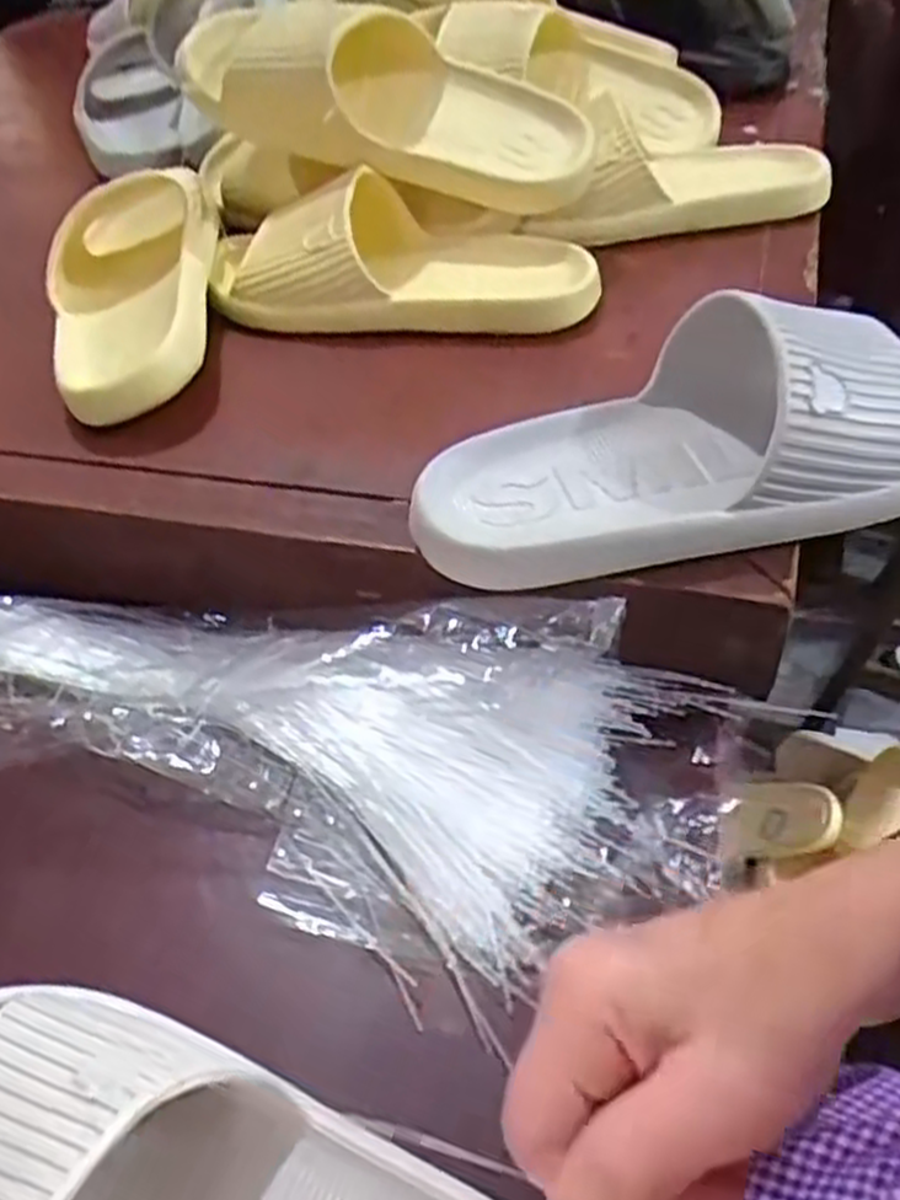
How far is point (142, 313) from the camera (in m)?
0.55
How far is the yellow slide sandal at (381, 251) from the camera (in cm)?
57.3
